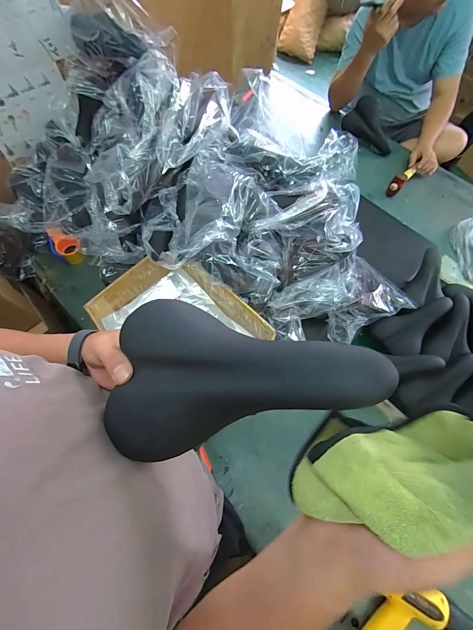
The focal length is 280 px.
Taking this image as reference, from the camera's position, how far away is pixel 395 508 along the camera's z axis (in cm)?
18.0

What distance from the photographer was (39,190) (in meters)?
0.90

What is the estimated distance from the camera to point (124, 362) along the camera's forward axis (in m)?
0.29

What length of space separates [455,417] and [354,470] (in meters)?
0.10

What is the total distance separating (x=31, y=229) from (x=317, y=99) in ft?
5.05

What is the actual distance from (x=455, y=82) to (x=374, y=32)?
1.455ft

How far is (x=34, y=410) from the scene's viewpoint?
0.720ft

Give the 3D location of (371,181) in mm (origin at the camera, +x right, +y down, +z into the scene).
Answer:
(597, -589, 1234)

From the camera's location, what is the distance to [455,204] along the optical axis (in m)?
1.16

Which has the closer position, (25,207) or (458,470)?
(458,470)

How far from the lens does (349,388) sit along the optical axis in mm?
199

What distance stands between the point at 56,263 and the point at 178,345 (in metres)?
0.94

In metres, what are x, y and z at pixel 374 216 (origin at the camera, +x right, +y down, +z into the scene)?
(0.545, -0.392, 1.108)

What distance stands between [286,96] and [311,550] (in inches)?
75.59

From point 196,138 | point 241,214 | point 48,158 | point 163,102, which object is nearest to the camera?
point 241,214

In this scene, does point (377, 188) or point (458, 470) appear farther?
point (377, 188)

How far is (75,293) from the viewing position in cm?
97.9

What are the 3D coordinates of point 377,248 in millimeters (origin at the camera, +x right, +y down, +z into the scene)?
(540, -257, 1074)

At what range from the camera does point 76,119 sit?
87.9 cm

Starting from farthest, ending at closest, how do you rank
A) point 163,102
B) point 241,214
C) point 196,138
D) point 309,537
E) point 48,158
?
point 48,158, point 163,102, point 196,138, point 241,214, point 309,537

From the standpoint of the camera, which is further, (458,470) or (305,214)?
(305,214)

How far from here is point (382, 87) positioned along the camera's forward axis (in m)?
1.36

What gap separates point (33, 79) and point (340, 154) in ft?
3.42
